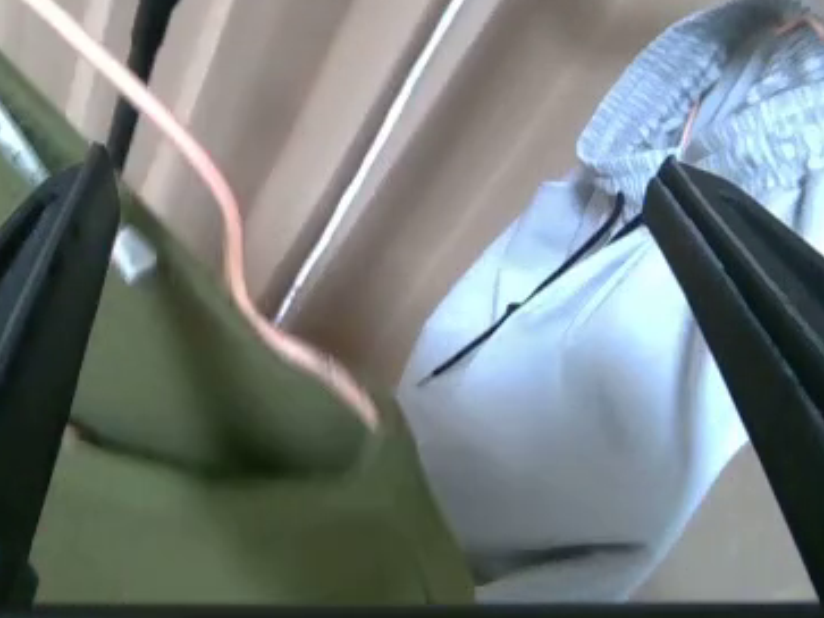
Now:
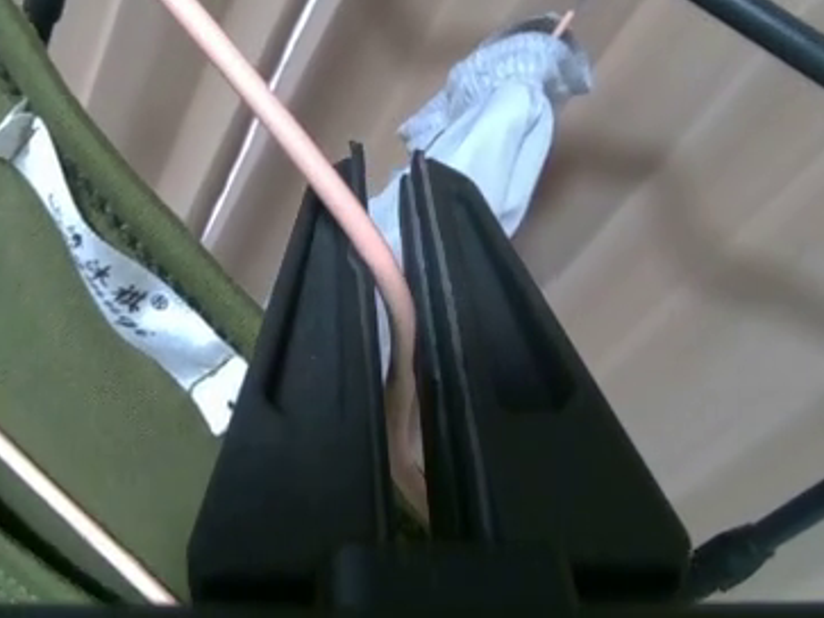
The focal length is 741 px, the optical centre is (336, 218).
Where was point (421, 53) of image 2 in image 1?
[597, 36]
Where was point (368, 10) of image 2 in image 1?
out of view
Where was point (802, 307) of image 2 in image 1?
out of view
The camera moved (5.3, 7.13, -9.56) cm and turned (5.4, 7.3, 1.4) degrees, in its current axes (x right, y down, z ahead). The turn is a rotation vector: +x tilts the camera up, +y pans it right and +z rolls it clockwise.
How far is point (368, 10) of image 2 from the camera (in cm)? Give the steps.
Same point in image 1: out of view, so can't triangulate
Estimated depth ≈ 74.6 cm
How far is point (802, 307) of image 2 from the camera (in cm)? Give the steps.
Same point in image 1: out of view, so can't triangulate
Estimated depth ≈ 71.4 cm
